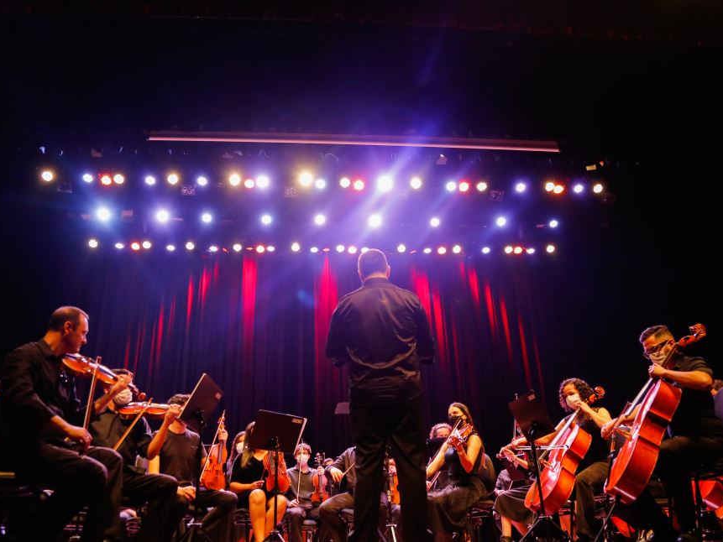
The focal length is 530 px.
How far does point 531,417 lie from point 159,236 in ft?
25.2

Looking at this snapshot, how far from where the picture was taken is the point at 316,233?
10092 millimetres

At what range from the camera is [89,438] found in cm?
357

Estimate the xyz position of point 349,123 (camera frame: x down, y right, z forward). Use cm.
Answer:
(-219, -18, 783)

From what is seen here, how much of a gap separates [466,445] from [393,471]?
4.13ft

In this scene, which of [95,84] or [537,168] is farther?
[537,168]

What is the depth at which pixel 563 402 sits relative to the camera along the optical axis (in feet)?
19.7

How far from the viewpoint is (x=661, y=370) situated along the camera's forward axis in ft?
13.2

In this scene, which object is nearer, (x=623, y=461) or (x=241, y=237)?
(x=623, y=461)

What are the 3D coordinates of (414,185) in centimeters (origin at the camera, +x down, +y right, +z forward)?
(-138, 85, 855)

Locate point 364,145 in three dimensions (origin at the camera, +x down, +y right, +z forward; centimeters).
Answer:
(-191, 4, 800)

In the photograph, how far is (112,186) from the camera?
27.6 ft

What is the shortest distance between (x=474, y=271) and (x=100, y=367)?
8.42 metres

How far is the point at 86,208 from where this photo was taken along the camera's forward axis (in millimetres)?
9077

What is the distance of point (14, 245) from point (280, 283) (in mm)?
4940

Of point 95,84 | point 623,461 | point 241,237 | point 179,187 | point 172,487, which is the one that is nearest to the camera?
point 623,461

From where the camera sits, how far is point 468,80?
7.24 meters

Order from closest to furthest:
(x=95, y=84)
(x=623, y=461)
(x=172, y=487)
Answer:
(x=623, y=461)
(x=172, y=487)
(x=95, y=84)

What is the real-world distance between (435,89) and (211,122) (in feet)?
10.7

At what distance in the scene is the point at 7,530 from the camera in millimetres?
3451

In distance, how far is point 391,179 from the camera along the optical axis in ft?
27.9

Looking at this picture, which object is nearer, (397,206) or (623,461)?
(623,461)

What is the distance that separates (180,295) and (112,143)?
375cm
